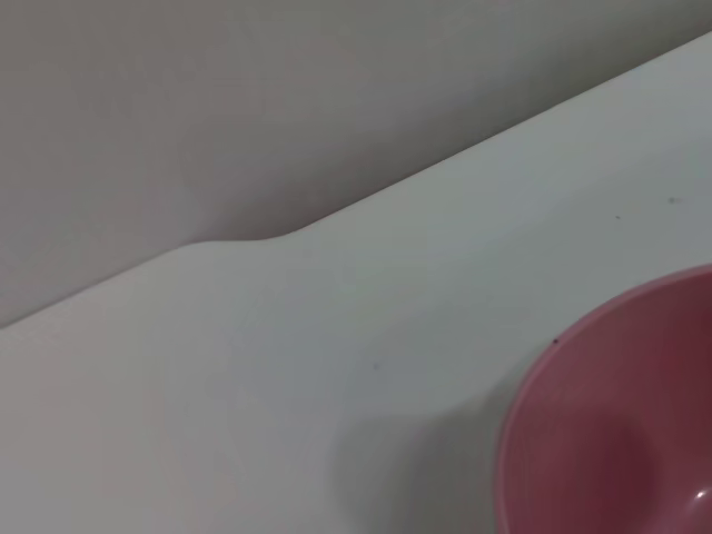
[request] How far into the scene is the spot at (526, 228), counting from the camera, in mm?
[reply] 308mm
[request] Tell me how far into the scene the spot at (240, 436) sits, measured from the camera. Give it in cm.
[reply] 27.4cm
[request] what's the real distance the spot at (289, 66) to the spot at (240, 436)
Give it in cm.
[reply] 16.0cm
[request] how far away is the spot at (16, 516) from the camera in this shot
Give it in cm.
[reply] 27.1cm
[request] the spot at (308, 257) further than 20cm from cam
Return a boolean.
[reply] true
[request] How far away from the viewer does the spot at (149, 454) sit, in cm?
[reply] 27.6cm
